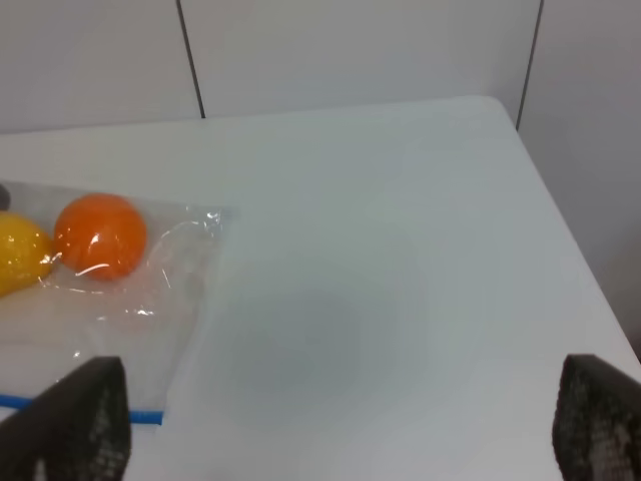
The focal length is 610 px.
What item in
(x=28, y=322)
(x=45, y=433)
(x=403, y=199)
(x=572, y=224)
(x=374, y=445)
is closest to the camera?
(x=45, y=433)

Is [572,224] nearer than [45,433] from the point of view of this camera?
No

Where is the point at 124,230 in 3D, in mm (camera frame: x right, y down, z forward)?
(-174, -9, 538)

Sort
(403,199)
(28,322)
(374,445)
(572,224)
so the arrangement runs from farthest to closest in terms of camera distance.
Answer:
1. (572,224)
2. (403,199)
3. (28,322)
4. (374,445)

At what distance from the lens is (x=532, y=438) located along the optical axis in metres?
0.438

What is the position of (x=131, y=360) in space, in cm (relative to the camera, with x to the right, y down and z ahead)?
(-15.4, 9.6, 49.5)

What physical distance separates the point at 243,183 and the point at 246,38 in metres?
0.165

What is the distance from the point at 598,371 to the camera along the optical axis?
108mm

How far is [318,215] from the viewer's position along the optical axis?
2.011 feet

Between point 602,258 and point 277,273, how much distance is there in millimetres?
664

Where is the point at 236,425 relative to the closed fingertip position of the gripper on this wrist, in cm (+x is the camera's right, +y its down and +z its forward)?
(-6.6, 10.6, 33.2)

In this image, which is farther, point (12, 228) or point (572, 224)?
point (572, 224)

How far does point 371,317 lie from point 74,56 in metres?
0.439

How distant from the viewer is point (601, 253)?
99.2 centimetres

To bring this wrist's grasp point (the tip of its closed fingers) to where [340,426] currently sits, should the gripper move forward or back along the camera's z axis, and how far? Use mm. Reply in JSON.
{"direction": "forward", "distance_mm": 329}

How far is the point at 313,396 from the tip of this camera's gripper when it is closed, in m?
0.358

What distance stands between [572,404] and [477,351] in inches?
15.39

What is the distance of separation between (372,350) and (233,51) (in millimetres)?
385

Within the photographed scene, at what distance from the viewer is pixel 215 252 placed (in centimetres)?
57.9

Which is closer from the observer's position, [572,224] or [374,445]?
[374,445]

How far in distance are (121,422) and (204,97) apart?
649 mm

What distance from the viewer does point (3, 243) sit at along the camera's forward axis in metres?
0.523

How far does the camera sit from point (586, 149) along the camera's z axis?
834 mm

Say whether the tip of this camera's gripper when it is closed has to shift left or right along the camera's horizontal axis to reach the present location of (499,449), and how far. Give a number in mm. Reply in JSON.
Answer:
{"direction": "right", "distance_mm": 121}

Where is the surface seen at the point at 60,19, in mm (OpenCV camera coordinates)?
(-274, -232, 645)

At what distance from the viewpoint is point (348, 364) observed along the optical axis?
487mm

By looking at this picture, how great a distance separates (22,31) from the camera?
0.649 meters
